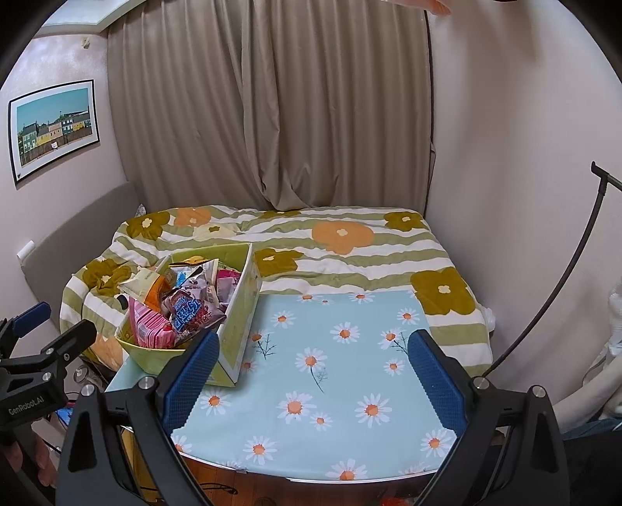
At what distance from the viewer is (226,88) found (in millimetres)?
1014

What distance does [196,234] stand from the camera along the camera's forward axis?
3.967 feet

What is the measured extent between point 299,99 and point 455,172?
956mm

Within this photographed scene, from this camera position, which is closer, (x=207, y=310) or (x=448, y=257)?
(x=207, y=310)

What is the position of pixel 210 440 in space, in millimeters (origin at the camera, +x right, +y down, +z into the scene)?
(-174, 303, 299)

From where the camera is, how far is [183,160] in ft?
4.305

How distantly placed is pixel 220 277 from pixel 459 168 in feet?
4.053

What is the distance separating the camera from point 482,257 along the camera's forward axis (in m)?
0.898

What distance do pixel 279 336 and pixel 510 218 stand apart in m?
0.915

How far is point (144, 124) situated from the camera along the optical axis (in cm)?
108.8

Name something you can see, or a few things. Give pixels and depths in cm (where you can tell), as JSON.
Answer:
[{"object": "black cable", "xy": [564, 280]}, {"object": "wall", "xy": [505, 156]}, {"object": "bare cloth", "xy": [331, 370], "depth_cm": 42.1}]

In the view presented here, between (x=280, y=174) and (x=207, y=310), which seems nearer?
(x=207, y=310)

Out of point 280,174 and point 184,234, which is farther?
point 280,174

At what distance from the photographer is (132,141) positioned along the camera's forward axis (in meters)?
1.126

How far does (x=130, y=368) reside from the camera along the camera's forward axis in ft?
1.234

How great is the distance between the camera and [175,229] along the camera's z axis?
123.2 cm

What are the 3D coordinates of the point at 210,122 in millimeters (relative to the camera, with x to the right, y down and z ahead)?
(-601, -847, 1150)

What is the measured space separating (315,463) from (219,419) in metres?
0.186
